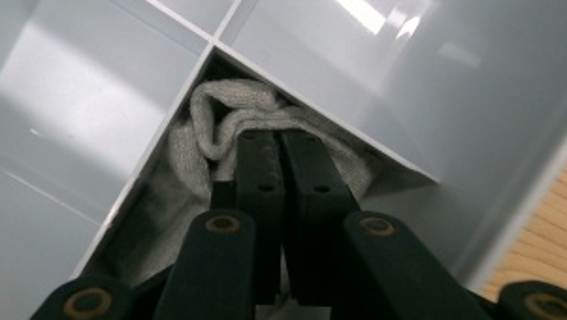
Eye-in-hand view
Distance of point column 81, row 224 from camera < 7 inches?
yes
Distance of point column 304, row 53 from camera < 8 inches?
yes
Distance of point column 95, row 119 from camera < 3 inches?
no
Distance of point column 245, row 224 from camera < 1 inch?
no
Distance of point column 110, row 59 from camera < 4 inches?
no
Distance of point column 398, row 177 from camera < 7 inches?
yes
How far does point column 441, row 174 lie from the point of view of this shot? (in inches)
roughly 3.8 inches
